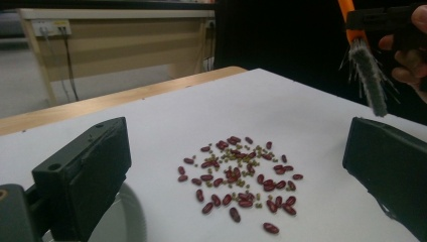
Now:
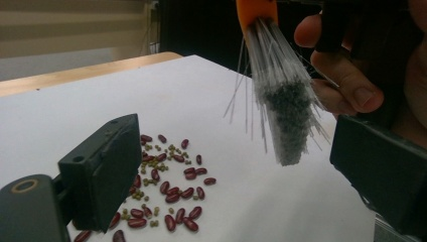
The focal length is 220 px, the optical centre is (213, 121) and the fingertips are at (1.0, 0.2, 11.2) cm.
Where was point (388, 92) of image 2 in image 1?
out of view
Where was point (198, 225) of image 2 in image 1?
[296, 210]
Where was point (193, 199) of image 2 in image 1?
[286, 190]
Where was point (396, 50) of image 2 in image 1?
out of view
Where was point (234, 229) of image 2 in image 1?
[327, 217]
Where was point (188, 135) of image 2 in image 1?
[271, 138]
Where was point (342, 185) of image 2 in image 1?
out of view
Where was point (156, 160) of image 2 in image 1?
[248, 157]
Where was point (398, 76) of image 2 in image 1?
out of view
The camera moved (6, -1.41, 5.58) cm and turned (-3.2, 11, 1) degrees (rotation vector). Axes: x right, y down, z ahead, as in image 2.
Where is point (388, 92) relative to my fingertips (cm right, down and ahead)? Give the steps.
In image 1: out of view, so can't triangulate
Estimated depth: about 13.9 cm
Right of the camera = (x - centre x) * depth / focal length = (388 - 213) * 13.9 / 220 = 11.1 cm
Down from the camera = (y - centre y) * depth / focal length = (92 - 121) * 13.9 / 220 = -1.8 cm
From the fingertips = (right, down, depth) - fingertips = (11.1, -1.8, 13.9) - (1.0, 0.2, 11.2) = (10.1, -2.0, 2.7) cm
Between the fingers? no
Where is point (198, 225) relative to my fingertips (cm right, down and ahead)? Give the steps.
In image 1: (296, 210)
Lens distortion: small
Corrected for the turn = (296, 210) rotated by (3.2, -11, -1) degrees = (251, 191)
Parallax in x = 251 - 198 = 53 px
Pixels from centre = 251 - 213 = 38 px
Depth = (focal length * move right - pixels from centre * move ahead) / parallax = (220 * 6 - 38 * 5.58) / 53 = (1320 - 212.04) / 53 = 1107.96 / 53 = 20.9 cm
Right of the camera = (x - centre x) * depth / focal length = (198 - 213) * 20.9 / 220 = -1.4 cm
Down from the camera = (y - centre y) * depth / focal length = (225 - 121) * 20.9 / 220 = 9.9 cm
From the fingertips = (right, down, depth) - fingertips = (-1.4, 9.9, 20.9) - (1.0, 0.2, 11.2) = (-2.4, 9.7, 9.7) cm
Between the fingers? no
